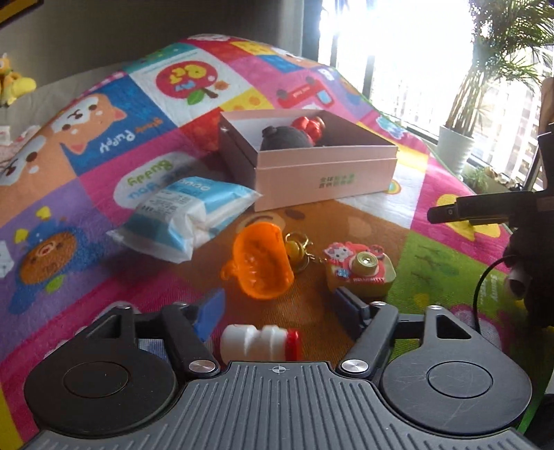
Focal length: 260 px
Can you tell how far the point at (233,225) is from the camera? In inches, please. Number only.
10.3

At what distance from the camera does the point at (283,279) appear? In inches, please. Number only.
7.3

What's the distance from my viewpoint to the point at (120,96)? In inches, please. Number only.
14.7

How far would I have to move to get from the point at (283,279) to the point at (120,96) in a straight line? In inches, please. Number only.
17.8

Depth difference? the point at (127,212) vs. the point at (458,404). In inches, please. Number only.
9.2

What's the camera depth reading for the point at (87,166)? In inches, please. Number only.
11.6

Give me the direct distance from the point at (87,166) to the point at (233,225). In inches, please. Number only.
9.8

